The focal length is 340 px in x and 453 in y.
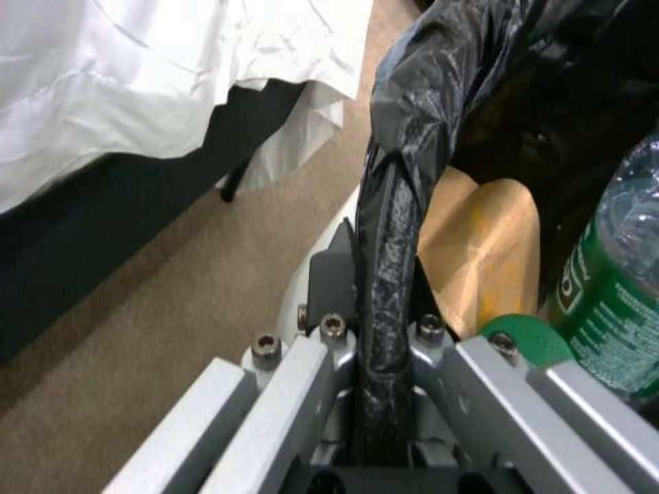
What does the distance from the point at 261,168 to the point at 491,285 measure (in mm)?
548

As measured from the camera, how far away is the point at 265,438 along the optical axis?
0.205ft

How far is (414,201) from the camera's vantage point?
3.06 inches

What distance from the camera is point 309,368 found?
7.7 cm

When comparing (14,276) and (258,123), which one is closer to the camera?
(14,276)

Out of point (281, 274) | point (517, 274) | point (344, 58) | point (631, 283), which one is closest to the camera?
point (631, 283)

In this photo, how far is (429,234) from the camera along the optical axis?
0.18 meters

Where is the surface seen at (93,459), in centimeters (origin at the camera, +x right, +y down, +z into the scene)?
(-32.0, 21.6, 44.9)

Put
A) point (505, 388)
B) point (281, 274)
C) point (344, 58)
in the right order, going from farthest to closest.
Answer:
1. point (281, 274)
2. point (344, 58)
3. point (505, 388)

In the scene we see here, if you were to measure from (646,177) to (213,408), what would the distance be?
0.593 feet

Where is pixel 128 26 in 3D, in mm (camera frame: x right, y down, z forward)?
(-108, -89, 178)

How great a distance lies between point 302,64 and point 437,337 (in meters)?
0.35

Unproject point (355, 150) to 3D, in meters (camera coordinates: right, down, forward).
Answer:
(0.080, -0.218, 1.003)

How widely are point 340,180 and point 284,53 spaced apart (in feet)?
1.87

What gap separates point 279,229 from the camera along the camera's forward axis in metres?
0.76

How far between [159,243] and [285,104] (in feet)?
0.96

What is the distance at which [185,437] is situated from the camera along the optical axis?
0.06 m

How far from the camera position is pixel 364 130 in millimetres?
1060

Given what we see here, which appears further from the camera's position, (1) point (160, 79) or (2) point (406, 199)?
(1) point (160, 79)

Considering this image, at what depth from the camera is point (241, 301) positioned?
25.49 inches

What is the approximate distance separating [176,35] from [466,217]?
186 mm

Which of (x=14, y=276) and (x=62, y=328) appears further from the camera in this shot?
(x=62, y=328)

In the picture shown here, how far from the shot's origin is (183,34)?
20.2cm
